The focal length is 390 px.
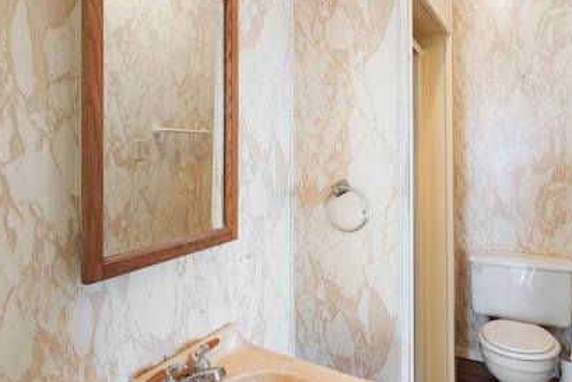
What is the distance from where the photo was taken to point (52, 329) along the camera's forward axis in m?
0.77

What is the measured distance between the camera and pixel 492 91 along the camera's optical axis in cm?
249

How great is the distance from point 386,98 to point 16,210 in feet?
3.56

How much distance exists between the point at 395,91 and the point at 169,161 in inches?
30.6

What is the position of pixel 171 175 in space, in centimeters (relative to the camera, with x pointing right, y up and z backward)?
(-29, 4, -102)

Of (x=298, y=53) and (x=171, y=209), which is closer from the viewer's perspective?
(x=171, y=209)

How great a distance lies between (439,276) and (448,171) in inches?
23.1

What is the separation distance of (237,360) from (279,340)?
339 millimetres

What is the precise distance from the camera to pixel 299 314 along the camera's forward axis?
5.11 ft

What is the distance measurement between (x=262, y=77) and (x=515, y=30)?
2.01m

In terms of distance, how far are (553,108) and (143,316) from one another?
2568 mm

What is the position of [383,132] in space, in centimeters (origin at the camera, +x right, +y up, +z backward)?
(34, 21, -134)

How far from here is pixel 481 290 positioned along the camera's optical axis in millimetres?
2441

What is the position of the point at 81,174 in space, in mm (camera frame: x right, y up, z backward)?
(-390, 36, -764)

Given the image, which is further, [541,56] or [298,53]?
[541,56]

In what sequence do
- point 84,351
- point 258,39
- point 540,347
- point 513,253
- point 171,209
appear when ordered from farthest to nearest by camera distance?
point 513,253 → point 540,347 → point 258,39 → point 171,209 → point 84,351

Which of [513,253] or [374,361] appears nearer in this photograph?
[374,361]

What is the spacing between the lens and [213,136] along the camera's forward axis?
1129mm

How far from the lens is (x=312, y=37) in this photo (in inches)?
55.9

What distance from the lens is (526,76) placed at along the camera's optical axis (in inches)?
94.3

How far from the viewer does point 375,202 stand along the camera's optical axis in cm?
137

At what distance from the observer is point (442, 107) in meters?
2.14

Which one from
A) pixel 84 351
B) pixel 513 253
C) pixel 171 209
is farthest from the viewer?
pixel 513 253
